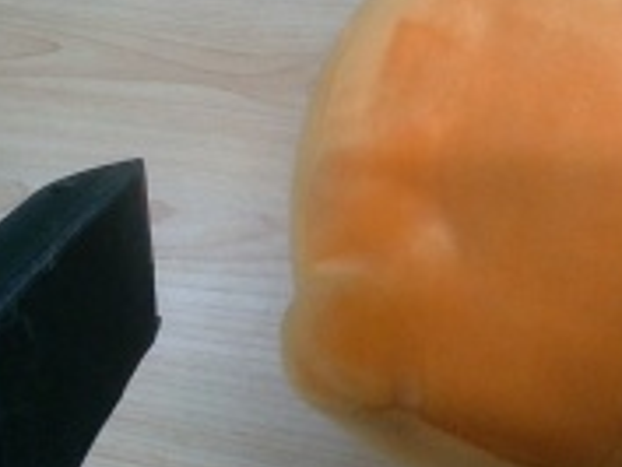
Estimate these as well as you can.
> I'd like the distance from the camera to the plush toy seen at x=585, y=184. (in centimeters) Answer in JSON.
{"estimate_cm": 12.0}
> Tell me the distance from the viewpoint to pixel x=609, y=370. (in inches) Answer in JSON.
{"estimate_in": 4.7}
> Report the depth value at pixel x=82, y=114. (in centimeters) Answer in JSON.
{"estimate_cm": 27.4}
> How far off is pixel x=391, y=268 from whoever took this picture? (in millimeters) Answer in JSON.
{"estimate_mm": 132}
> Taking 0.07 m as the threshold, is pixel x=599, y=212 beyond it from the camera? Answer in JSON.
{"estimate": true}
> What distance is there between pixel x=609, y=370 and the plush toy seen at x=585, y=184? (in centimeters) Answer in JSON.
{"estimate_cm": 3.0}
